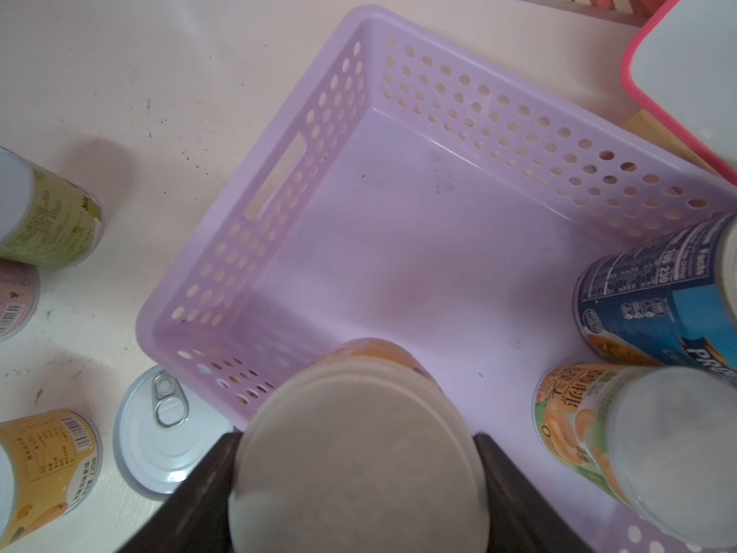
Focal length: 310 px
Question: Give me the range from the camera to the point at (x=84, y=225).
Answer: Around 0.257 meters.

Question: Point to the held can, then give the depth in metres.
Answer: (x=358, y=455), 0.082 meters

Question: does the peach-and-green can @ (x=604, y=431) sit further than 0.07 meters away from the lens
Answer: yep

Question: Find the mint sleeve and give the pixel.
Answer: I can't find the mint sleeve in this picture.

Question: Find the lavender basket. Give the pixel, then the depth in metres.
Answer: (x=269, y=202), 0.229 meters

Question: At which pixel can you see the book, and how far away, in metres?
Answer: No book in view, so I can't say.

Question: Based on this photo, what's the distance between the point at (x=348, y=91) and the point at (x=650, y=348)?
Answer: About 0.262 meters, straight-line.

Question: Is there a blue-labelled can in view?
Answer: yep

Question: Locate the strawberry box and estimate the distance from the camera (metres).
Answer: I can't find the strawberry box in this picture.

